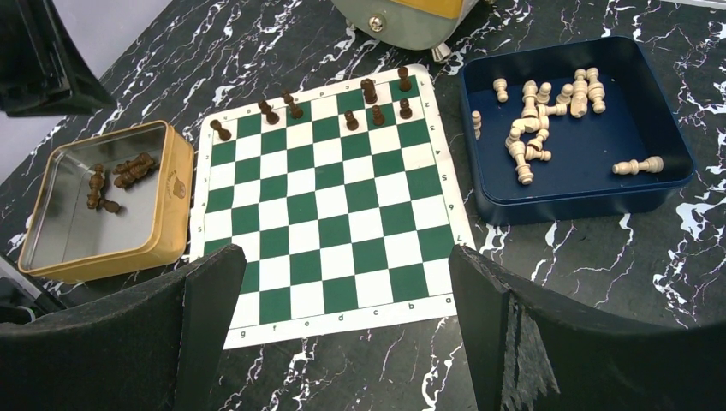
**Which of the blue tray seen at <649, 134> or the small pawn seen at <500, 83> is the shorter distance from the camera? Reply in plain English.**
Comparing how far the blue tray seen at <649, 134> and the small pawn seen at <500, 83> are from the camera, the nearer is the blue tray.

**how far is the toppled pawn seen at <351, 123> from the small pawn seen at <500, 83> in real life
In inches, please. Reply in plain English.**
The toppled pawn seen at <351, 123> lies at a distance from the small pawn seen at <500, 83> of about 7.4 inches.

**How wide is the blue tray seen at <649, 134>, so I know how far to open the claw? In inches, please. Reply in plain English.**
Side to side, the width of the blue tray seen at <649, 134> is about 7.6 inches.

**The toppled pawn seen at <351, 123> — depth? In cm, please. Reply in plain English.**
From where the picture was taken, the toppled pawn seen at <351, 123> is about 47.9 centimetres away.

